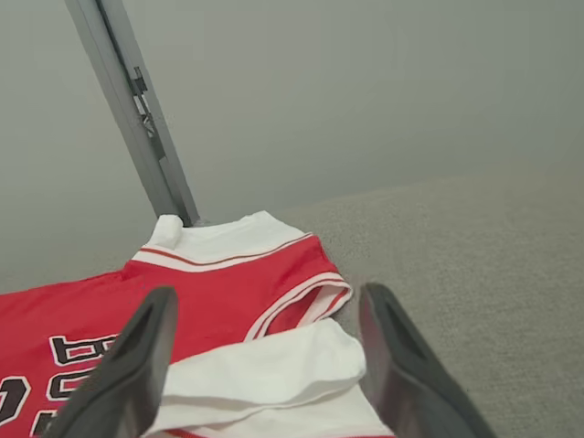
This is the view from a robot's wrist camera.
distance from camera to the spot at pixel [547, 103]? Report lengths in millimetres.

~668mm

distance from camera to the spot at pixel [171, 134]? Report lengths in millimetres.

~689mm

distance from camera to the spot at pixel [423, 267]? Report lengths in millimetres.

~313mm

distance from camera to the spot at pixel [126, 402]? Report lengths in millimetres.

~76mm

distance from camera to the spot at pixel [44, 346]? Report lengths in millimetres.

~301mm

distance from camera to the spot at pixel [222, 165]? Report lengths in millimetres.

~713mm

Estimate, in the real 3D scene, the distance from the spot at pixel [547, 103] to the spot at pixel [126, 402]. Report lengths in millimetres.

~738mm

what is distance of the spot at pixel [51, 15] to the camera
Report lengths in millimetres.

~598mm

